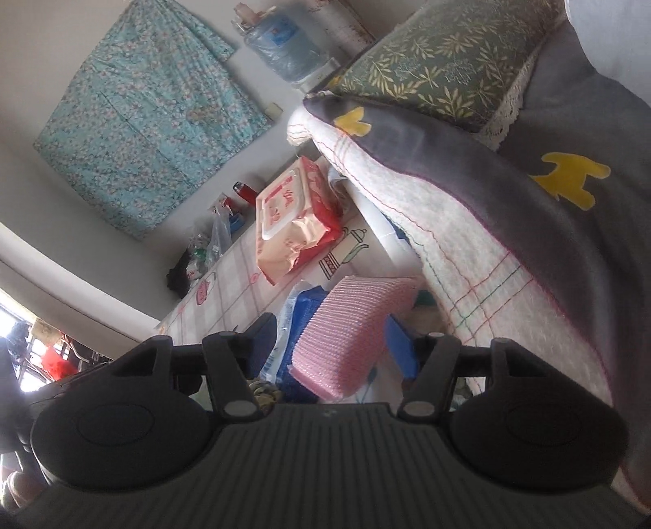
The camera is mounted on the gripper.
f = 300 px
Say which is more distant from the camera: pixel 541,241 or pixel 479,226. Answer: pixel 479,226
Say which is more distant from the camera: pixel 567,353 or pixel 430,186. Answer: pixel 430,186
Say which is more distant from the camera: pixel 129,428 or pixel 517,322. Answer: pixel 517,322
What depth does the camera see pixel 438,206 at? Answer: ~19.8 cm
